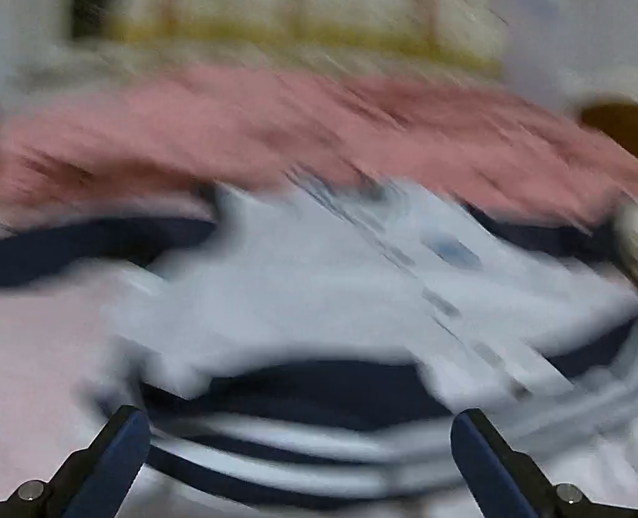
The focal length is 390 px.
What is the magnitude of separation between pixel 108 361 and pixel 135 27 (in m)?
1.160

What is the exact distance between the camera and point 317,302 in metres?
0.335

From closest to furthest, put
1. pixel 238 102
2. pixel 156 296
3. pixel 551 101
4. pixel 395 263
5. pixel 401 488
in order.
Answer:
pixel 401 488 → pixel 156 296 → pixel 395 263 → pixel 238 102 → pixel 551 101

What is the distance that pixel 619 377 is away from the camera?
251mm

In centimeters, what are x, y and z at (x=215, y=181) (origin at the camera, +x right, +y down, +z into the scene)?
(-16.7, -12.9, 60.1)

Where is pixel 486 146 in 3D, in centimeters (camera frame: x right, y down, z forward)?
(35.2, -24.3, 73.2)

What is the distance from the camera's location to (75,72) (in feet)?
3.440

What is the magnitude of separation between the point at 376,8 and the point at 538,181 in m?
0.776

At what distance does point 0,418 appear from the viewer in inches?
6.63

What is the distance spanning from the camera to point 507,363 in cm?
27.0

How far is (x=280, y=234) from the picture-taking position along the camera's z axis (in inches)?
18.39

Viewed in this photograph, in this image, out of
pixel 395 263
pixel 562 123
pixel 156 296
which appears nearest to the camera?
pixel 156 296

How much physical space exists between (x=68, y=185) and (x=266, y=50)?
2.843 ft

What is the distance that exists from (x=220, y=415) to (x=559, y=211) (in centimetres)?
78.9

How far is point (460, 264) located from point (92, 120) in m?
0.582

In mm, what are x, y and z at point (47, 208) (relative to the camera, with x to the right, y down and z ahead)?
(-461, -101, 535)

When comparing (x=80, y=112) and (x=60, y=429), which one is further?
(x=80, y=112)

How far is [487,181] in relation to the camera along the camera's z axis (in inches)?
27.86

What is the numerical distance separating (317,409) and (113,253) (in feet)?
0.915

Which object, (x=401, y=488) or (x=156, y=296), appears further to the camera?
(x=156, y=296)

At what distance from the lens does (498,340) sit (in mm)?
298

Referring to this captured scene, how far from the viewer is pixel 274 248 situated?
0.431m

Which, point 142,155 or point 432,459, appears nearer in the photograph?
point 432,459
